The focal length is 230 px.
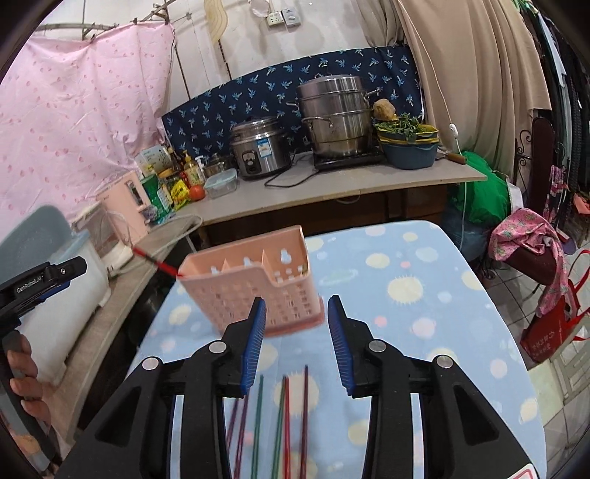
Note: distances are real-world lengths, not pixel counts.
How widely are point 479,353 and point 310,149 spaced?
1216 mm

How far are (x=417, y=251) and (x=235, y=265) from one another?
1.130 feet

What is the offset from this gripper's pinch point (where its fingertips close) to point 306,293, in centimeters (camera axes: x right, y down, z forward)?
(1.2, 2.6, 17.4)

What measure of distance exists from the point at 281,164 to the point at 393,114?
54.3 cm

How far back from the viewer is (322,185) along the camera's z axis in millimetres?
732

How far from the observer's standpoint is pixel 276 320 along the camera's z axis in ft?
1.07

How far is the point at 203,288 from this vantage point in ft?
0.95

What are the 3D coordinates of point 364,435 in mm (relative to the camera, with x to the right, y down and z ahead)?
(78, 214, 186)

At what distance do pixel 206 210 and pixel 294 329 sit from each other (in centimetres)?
64.5

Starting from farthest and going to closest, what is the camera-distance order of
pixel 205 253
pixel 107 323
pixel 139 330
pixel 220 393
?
pixel 139 330
pixel 107 323
pixel 205 253
pixel 220 393

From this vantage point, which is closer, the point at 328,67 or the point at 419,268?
the point at 419,268

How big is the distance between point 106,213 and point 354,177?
858 mm

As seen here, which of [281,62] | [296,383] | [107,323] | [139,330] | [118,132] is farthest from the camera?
[281,62]

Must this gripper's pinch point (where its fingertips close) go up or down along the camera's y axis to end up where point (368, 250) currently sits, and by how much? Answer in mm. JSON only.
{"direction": "up", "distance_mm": 32}

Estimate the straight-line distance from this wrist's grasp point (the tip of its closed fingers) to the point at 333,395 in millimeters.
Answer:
192

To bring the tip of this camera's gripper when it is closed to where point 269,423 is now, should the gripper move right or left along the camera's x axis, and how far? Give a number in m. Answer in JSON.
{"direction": "left", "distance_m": 0.035}

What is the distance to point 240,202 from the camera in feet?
2.56

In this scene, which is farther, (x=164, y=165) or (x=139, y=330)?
(x=164, y=165)

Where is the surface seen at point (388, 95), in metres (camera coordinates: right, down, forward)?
(0.450, -0.746, 0.873)

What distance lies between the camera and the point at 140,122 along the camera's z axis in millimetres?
849

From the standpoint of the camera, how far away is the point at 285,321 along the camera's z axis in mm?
330

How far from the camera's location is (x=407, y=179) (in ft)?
2.12

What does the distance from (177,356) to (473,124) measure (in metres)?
1.49

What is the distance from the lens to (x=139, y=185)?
652 millimetres

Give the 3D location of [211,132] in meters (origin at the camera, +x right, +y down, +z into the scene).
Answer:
(-0.477, -0.646, 1.108)

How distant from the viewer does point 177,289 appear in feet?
1.70

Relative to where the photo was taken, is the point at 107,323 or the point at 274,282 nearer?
the point at 274,282
